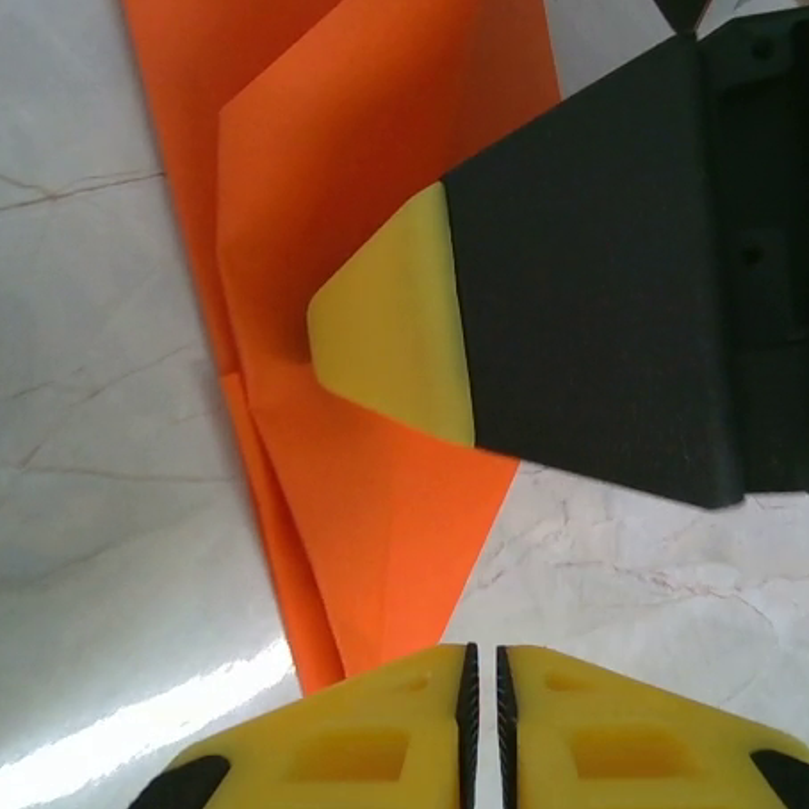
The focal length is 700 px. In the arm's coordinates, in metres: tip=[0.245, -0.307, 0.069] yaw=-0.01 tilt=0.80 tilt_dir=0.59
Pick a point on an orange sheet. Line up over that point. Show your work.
Orange sheet: pixel (310, 106)
Going straight down, the gripper lands at: (314, 598)
Gap right in the image ≈ 0.000 m
Gap up in the image ≈ 0.090 m
Image right, in the arm's axes = (cos(yaw), sin(yaw)) = (cos(-0.01), sin(-0.01)) = (1.000, -0.010)
Image up, in the arm's axes = (-sin(yaw), cos(yaw)) = (0.010, 1.000)
Move = gap right · image right + gap up · image up = 0.000 · (1.000, -0.010) + 0.090 · (0.010, 1.000) = (0.001, 0.090) m
Target = tip + move = (0.245, -0.307) + (0.001, 0.090) = (0.246, -0.217) m
Length of the move = √(0.001² + 0.090²) = 0.090 m
Lined up to begin with (within 0.02 m)? 0.090 ≥ 0.02, so no
